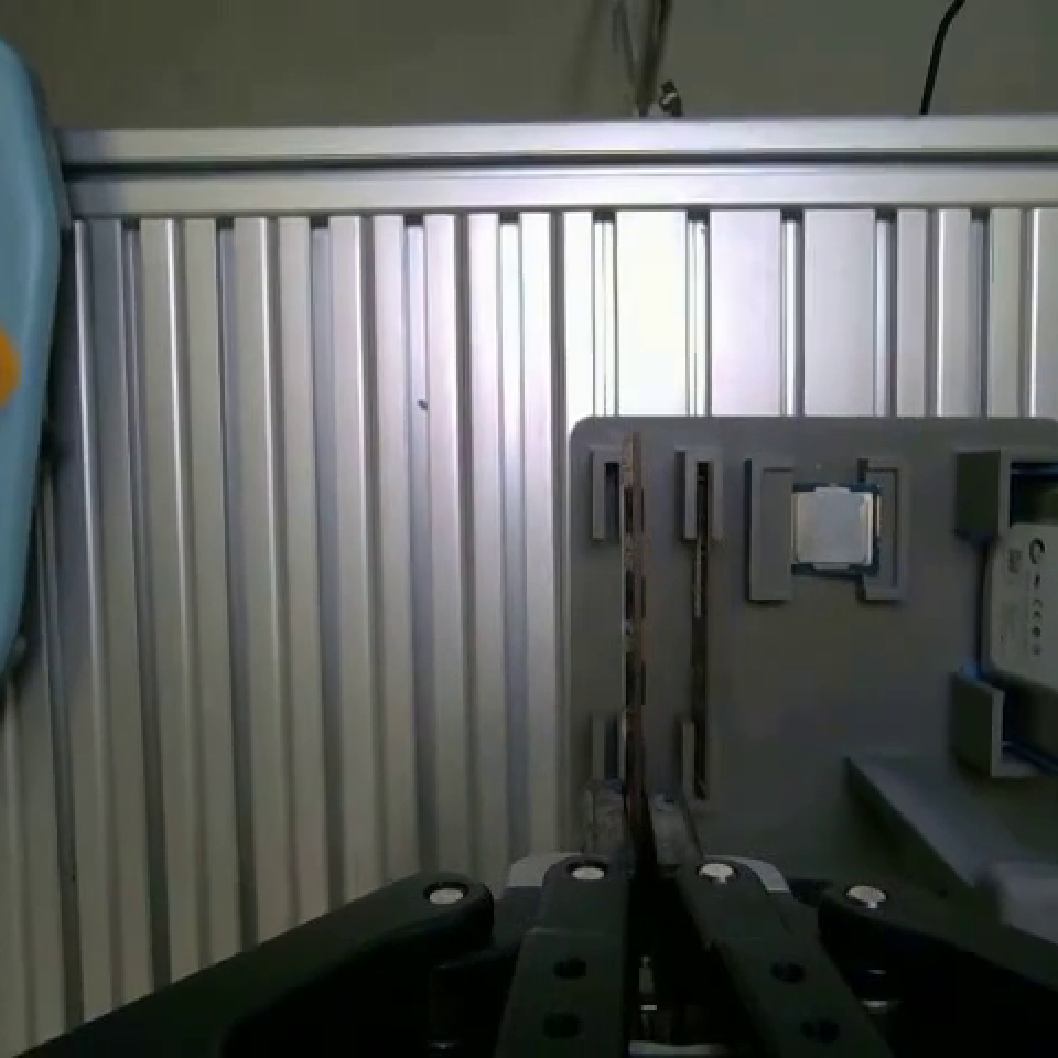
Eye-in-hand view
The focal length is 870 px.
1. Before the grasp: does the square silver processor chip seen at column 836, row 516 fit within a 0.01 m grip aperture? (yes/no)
No.
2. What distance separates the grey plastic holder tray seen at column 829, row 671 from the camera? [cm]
It's 36 cm away.
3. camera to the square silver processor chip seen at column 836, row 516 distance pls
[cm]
Around 35 cm.
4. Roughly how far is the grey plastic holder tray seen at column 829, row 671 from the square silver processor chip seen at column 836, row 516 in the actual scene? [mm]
Best guess: 66 mm.
